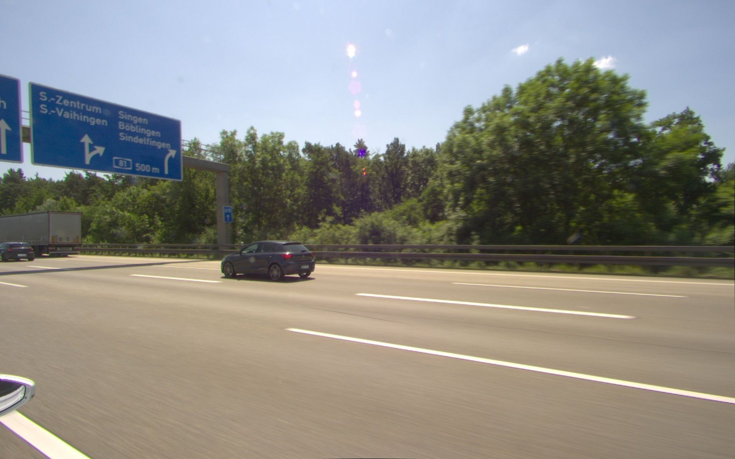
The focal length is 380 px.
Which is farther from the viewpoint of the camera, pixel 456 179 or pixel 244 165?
pixel 244 165

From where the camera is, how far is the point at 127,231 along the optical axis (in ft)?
147

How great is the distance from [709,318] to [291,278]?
463 inches

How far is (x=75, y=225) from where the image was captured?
34264 mm

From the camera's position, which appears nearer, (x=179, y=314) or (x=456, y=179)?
(x=179, y=314)

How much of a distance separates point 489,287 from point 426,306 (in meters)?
4.07

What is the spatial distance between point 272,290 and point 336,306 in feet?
10.6

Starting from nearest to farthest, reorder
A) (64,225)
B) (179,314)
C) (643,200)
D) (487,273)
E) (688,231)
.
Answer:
(179,314) → (487,273) → (688,231) → (643,200) → (64,225)

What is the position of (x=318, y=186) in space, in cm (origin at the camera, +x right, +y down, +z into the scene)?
(-524, -508, 3958)

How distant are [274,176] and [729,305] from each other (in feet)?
125

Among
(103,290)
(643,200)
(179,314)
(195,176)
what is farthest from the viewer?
(195,176)

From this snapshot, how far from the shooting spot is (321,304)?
8.67 m

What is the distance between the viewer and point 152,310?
7.92m

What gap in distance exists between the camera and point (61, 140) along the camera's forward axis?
69.6ft

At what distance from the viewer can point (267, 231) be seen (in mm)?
37209

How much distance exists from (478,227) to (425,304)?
17135mm

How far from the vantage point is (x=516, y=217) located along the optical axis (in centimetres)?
2437

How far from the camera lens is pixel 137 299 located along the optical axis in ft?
30.6

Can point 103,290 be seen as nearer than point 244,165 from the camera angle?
Yes

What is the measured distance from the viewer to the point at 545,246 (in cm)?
2049

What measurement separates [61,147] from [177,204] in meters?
21.3

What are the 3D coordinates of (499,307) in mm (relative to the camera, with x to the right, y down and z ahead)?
(2852, 1483, 8147)

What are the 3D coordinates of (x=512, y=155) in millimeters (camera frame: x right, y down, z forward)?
(8634, -4620, 22423)
